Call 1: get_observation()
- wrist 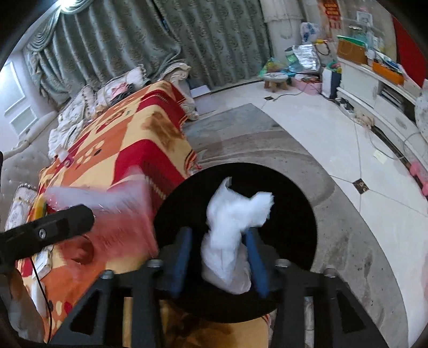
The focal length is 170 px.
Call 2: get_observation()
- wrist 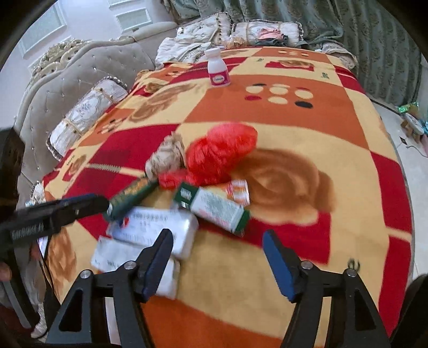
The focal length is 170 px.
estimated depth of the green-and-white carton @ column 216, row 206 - 15.0 centimetres
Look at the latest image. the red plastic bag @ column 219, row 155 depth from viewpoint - 17.0 centimetres
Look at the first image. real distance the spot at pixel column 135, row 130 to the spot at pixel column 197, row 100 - 108.6 centimetres
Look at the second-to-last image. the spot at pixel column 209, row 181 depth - 24.0 centimetres
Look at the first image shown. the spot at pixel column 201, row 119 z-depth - 132.4 centimetres
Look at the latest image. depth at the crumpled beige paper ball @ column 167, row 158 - 20.4 centimetres
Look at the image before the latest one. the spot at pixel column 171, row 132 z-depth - 48.7 centimetres
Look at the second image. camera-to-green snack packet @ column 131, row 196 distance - 19.5 centimetres
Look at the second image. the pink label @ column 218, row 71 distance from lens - 32.4 centimetres
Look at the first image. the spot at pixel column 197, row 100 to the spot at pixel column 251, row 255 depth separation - 118.3 centimetres
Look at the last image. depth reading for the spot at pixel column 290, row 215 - 15.4 centimetres
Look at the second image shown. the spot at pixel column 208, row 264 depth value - 14.8 centimetres
